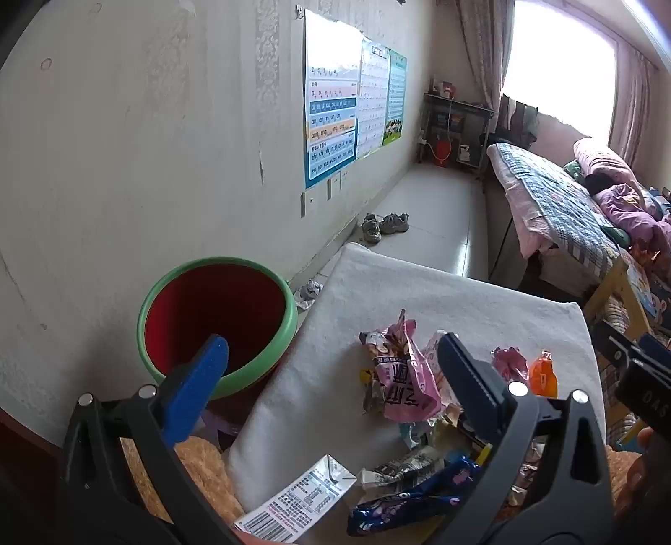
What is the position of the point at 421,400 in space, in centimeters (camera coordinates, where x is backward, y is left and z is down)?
(-20.5, -8.1, 12.7)

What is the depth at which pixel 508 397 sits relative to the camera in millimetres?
57

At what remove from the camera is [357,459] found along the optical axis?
21.0 centimetres

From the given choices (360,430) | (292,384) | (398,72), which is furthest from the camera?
(398,72)

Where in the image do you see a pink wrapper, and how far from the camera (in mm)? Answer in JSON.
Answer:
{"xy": [405, 377], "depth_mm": 232}

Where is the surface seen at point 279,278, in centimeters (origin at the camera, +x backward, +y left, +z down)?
(-37.1, 8.0, 2.2)

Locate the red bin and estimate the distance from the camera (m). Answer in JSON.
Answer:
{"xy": [216, 323], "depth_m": 0.442}

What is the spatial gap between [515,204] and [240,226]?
976 mm

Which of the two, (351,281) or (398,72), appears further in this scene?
(398,72)

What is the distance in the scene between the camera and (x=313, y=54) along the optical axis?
0.561 m

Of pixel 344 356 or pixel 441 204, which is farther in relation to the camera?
pixel 441 204

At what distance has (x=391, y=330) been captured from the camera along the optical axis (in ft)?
1.036

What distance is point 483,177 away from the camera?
2.091m

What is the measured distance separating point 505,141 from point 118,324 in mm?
2920

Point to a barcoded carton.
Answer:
[294,503]

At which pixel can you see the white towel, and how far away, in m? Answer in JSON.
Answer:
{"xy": [440, 294], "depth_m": 0.394}

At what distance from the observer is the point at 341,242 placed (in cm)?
121.3

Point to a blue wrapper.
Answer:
(413, 499)

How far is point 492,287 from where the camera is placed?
0.405 metres

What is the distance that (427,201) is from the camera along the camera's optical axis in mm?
1646

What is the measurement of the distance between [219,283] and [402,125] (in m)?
1.673

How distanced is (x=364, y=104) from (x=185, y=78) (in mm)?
841
